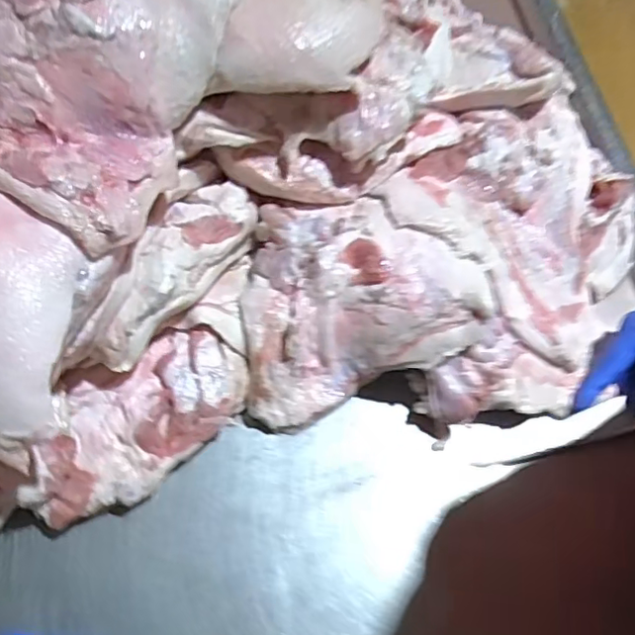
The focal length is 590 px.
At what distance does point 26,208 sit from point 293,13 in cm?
25.5

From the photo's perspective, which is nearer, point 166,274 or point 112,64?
point 112,64

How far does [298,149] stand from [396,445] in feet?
0.903

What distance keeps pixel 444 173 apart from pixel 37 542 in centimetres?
48.4

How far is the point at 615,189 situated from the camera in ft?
1.982

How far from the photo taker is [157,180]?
45.6 cm

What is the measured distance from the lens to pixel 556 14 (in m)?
0.770

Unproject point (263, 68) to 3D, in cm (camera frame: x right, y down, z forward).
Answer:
(-4.2, -19.2, 47.3)

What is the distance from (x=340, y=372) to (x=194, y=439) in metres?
0.143

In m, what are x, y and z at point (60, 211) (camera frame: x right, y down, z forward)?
(-0.176, -0.072, 0.406)

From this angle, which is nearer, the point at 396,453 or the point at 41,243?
the point at 41,243

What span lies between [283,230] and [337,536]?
0.878 ft

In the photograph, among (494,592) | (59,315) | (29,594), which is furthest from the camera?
(494,592)

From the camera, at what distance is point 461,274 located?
1.674 feet

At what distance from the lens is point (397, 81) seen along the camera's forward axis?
526mm

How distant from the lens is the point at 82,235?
41.0 centimetres

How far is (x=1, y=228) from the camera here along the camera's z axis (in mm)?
400

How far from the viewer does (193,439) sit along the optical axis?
1.624 feet

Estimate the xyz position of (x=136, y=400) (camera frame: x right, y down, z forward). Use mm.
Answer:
(-152, 70, 489)

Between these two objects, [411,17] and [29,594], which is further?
[411,17]

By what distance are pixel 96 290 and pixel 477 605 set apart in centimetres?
41.5

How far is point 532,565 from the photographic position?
517mm

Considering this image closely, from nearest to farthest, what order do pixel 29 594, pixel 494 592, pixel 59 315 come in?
pixel 59 315
pixel 29 594
pixel 494 592
